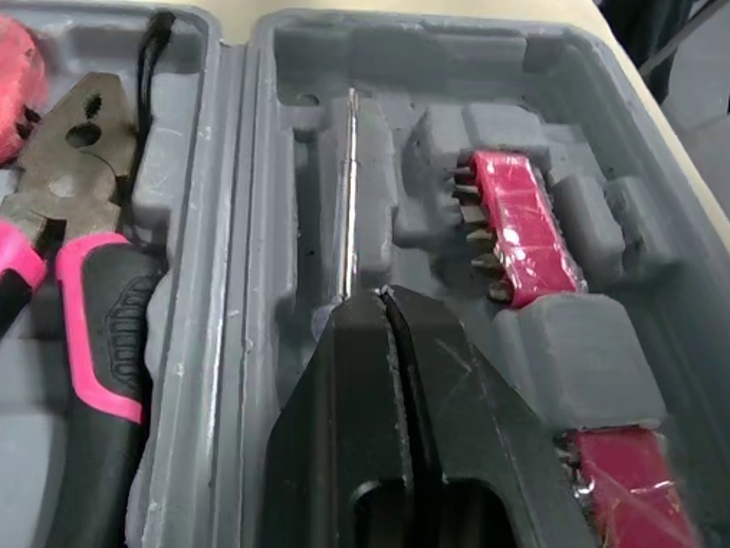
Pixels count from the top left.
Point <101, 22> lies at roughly seventeen centimetres from the camera.
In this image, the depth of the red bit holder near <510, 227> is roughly fourteen centimetres.
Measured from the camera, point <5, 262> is eleven centimetres away.
